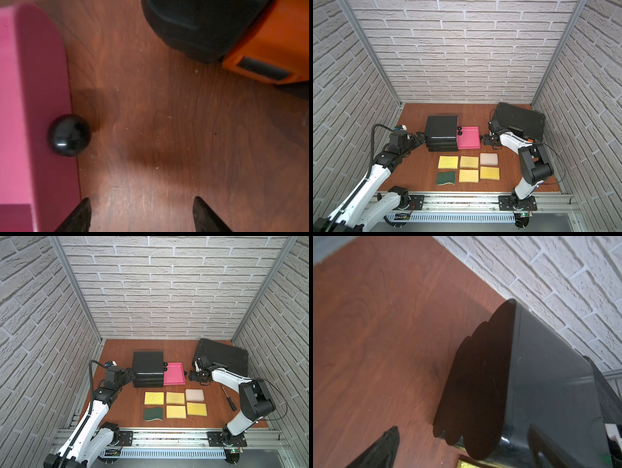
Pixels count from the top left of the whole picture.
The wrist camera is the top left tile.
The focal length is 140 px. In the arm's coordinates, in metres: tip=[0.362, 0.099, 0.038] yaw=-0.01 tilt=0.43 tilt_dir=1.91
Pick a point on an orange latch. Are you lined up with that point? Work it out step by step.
Orange latch: at (287, 43)
Spot straight below the gripper: (148, 185)
Gap right in the picture ≈ 0.058 m
Gap up in the picture ≈ 0.083 m
Picture right, in the arm's axes = (cos(yaw), sin(yaw)) = (cos(-0.01), sin(-0.01)) = (1.000, -0.010)
Picture up, in the arm's axes = (-sin(yaw), cos(yaw)) = (0.010, 1.000)
Move = gap right * picture right + gap up * picture up = 0.058 * (1.000, -0.010) + 0.083 * (0.010, 1.000) = (0.059, 0.082) m
Target = tip + move = (0.362, 0.099) + (0.059, 0.082) = (0.421, 0.181) m
Length of the move = sqrt(0.059^2 + 0.082^2) = 0.101 m
Lined up (within 0.02 m)? 0.101 >= 0.02, so no
